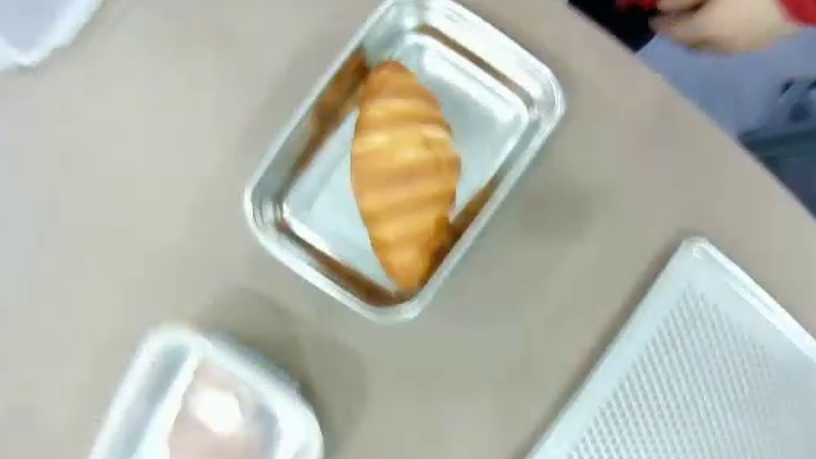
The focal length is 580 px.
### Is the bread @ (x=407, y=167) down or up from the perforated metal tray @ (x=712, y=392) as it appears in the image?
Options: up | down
up

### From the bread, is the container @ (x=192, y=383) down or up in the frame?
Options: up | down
down

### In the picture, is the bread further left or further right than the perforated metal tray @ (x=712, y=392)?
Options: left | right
left

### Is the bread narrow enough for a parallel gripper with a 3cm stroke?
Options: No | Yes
No

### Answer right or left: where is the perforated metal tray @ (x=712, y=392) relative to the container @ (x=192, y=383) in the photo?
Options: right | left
right

